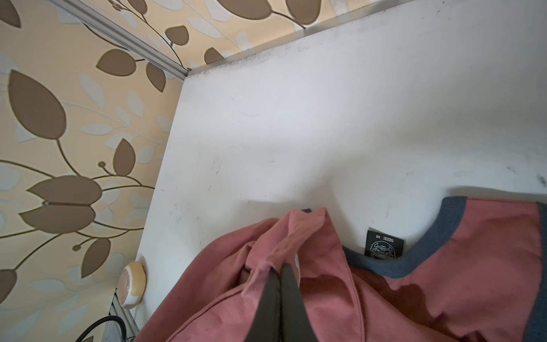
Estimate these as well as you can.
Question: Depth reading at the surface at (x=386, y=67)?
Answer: approximately 10.2 in

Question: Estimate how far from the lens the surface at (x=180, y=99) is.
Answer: approximately 25.2 in

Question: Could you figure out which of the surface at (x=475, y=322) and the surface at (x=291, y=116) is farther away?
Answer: the surface at (x=291, y=116)

